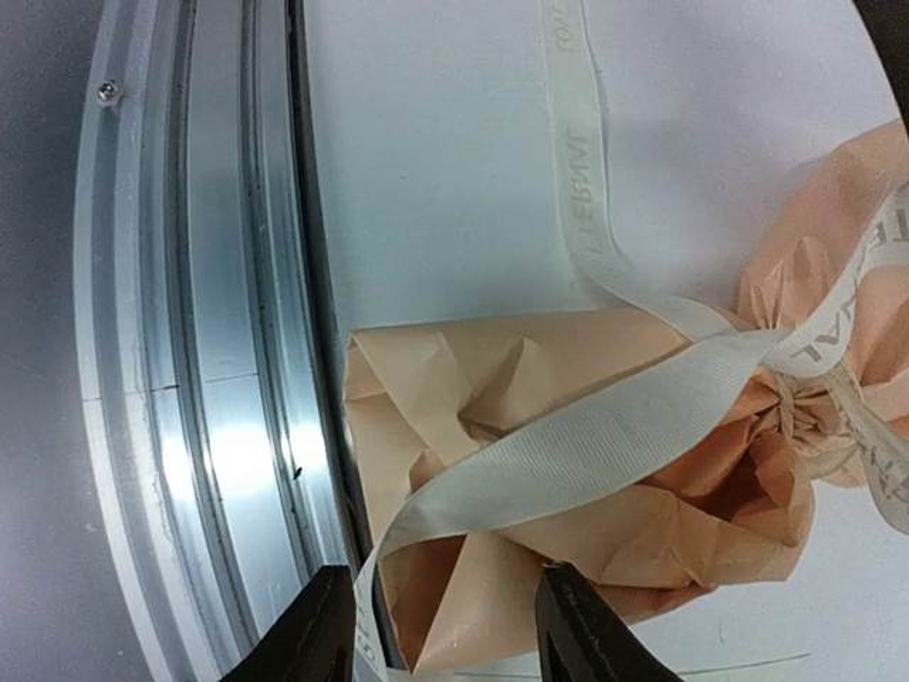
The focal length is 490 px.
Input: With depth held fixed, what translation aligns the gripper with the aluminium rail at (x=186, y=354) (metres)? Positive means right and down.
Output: (-0.091, -0.016)
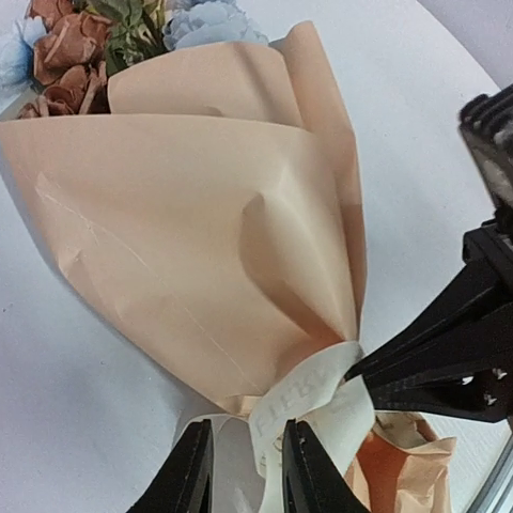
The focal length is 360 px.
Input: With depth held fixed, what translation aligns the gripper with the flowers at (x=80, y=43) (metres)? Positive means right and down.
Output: (-0.111, -0.125)
